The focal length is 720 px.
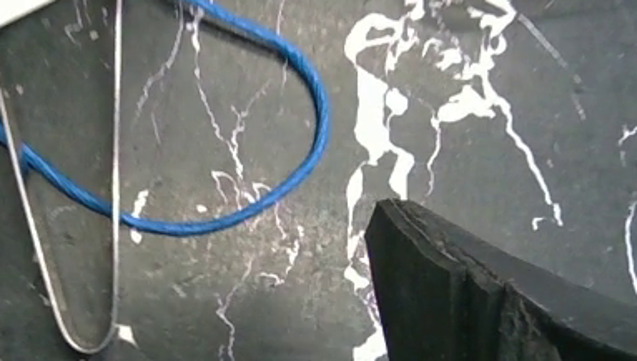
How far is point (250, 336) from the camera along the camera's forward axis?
214 mm

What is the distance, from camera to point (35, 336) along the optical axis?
19.9cm

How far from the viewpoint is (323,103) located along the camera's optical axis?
0.233m

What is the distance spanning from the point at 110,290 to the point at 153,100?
6.0 centimetres

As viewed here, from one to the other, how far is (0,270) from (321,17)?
13.1 centimetres

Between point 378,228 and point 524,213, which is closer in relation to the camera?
point 378,228

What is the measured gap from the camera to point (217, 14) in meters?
0.233

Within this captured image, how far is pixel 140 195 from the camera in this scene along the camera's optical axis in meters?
0.215

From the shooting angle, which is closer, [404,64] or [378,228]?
[378,228]

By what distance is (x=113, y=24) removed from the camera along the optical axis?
0.225 m

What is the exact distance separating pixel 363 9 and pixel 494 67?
0.158 ft

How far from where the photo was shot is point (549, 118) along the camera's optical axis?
25.4 cm

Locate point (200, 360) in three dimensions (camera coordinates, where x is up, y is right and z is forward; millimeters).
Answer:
(-52, -35, 209)

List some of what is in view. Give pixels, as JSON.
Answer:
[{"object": "blue cord handle", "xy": [323, 127]}]

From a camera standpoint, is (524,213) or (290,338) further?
(524,213)

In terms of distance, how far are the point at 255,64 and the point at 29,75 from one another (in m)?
0.073

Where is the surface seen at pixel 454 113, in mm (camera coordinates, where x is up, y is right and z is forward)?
(22, 43, 246)

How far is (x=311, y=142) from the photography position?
23.2cm
